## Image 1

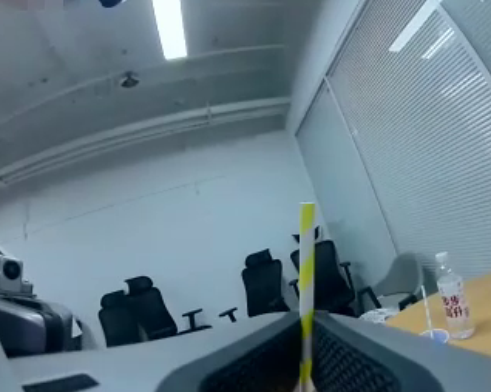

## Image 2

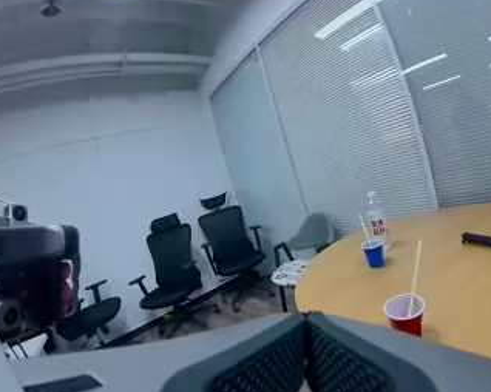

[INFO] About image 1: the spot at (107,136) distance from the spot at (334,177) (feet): 8
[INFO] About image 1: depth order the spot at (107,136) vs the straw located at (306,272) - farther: spot at (107,136)
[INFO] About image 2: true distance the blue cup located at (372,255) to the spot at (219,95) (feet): 9
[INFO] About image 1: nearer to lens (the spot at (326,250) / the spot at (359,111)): spot at (359,111)
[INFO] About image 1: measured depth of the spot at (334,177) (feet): 7
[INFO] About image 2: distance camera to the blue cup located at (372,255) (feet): 2
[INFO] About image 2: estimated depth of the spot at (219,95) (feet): 9
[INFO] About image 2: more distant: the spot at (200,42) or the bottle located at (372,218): spot at (200,42)
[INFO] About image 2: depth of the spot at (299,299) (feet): 2
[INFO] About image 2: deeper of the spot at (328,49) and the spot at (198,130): spot at (198,130)
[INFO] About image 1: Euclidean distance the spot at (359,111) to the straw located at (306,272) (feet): 6
